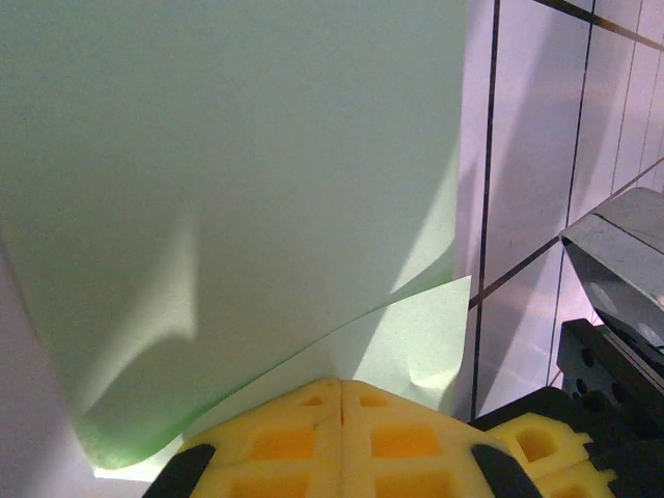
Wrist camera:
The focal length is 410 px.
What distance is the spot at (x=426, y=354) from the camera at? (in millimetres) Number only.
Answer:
124
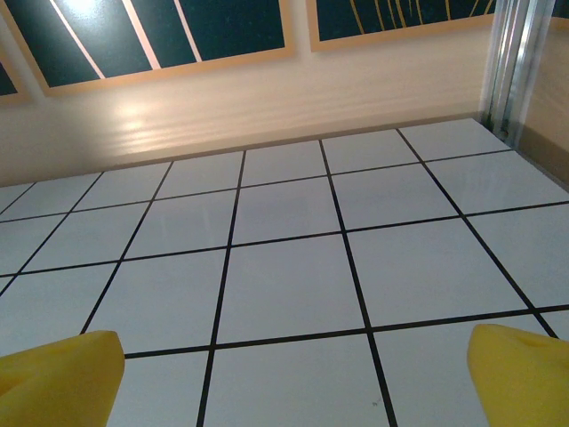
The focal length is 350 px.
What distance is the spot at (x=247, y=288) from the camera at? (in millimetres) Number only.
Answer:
264
